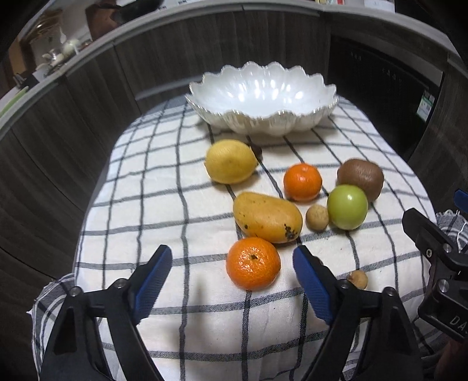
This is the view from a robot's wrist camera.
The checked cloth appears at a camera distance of 136 millimeters.
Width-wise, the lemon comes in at 58 millimeters.
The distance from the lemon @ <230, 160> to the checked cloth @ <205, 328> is 177 millimeters.
